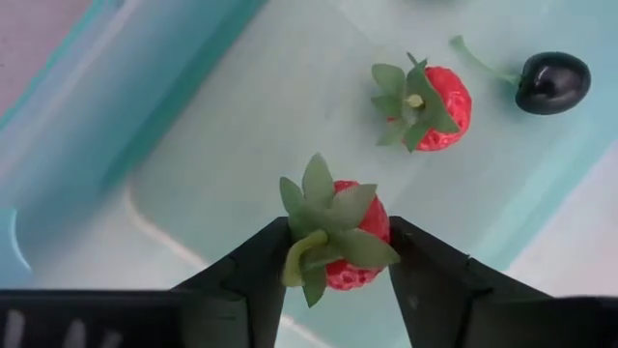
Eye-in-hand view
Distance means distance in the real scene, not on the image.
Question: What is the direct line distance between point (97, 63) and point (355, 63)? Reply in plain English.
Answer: About 96 mm.

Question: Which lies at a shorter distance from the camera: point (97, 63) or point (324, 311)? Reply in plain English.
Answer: Point (97, 63), I think.

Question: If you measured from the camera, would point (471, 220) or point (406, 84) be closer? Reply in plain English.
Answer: I'd say point (406, 84).

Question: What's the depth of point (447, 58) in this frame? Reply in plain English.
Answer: Somewhere near 130 mm.

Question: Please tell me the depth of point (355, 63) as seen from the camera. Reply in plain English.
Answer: Estimated at 125 mm.

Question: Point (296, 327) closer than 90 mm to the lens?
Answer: nope

